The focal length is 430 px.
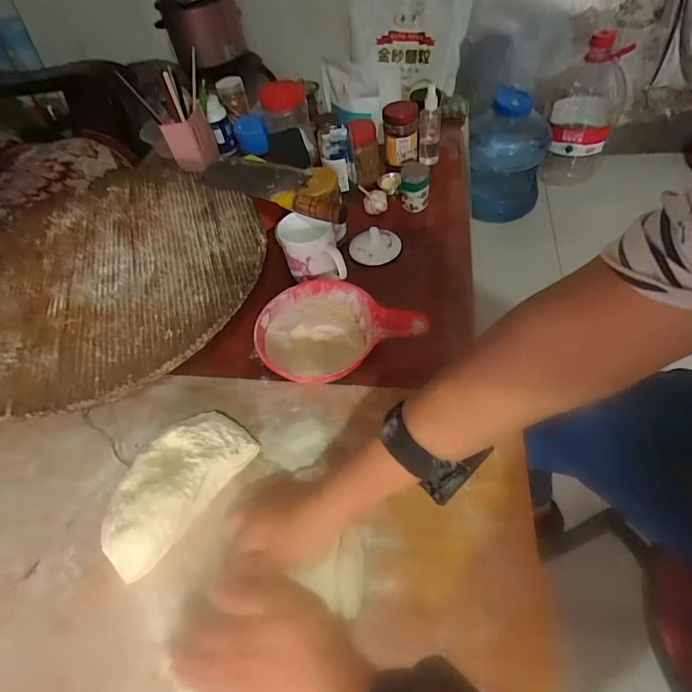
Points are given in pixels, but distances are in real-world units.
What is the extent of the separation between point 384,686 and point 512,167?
1.367m

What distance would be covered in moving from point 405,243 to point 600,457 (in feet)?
1.401

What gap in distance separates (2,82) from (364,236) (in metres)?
1.314

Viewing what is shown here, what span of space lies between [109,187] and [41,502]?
494 mm

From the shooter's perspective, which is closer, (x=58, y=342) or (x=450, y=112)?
(x=58, y=342)

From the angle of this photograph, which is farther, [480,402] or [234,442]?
[234,442]

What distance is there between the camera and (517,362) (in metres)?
0.276

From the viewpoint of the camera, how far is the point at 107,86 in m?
1.253

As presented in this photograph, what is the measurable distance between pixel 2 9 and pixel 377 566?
1.910m

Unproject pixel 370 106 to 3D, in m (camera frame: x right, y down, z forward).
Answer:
(0.043, -0.437, 0.779)

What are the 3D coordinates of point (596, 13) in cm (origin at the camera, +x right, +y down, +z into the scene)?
(76.2, -101.2, 130.7)

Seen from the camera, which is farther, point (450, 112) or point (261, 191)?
point (450, 112)

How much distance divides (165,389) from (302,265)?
0.841 ft

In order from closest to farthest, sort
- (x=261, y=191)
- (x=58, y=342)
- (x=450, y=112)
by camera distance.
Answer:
(x=58, y=342), (x=261, y=191), (x=450, y=112)

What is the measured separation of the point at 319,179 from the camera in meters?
0.647

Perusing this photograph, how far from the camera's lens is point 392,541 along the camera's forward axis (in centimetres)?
40.2

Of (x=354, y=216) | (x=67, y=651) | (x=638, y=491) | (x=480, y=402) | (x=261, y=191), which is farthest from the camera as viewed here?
(x=354, y=216)

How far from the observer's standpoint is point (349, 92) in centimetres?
73.4

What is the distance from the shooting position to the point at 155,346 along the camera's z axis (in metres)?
0.488

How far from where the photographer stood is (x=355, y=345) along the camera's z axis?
577mm

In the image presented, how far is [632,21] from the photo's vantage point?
1283 millimetres

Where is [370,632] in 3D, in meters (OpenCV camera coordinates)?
(0.021, 0.246, 0.368)

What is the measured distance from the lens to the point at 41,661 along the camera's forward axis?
39.2cm
